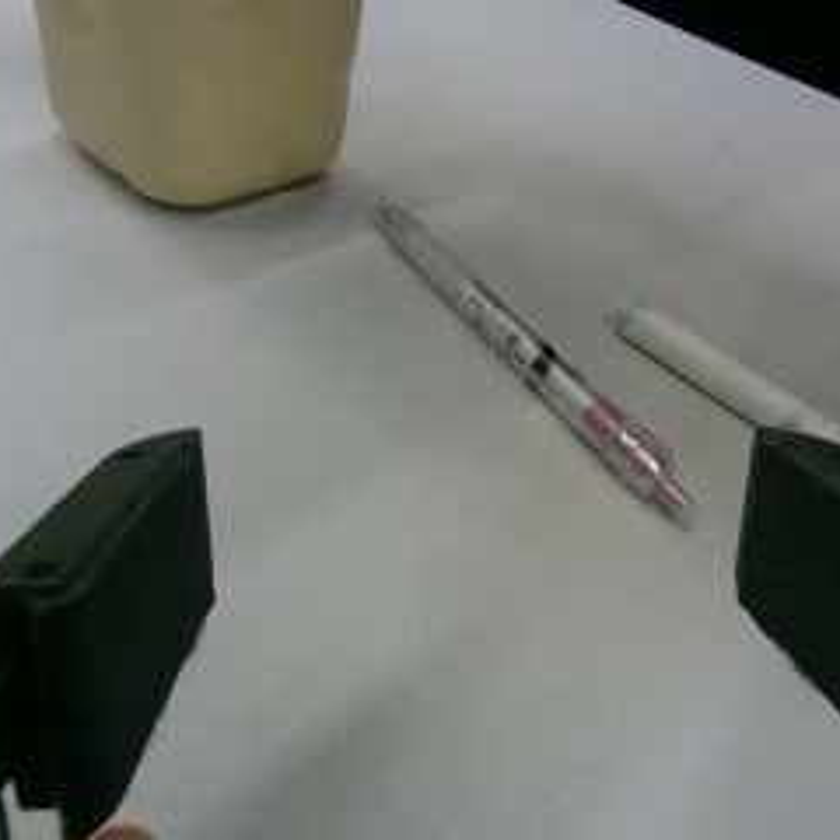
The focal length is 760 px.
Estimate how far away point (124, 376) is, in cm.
19.4
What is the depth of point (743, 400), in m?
0.22
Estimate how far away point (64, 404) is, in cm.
18.3
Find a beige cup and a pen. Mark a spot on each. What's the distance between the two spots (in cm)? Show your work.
Beige cup: pixel (197, 85), depth ≈ 21.5 cm
Pen: pixel (631, 449), depth ≈ 19.9 cm
Difference in the image plane ≈ 15.7 cm
Depth difference = 21.5 - 19.9 = 1.6 cm
Straight-line distance = √(difference in the image plane² + depth difference²) = √(15.7² + 1.6²) = 15.8 cm
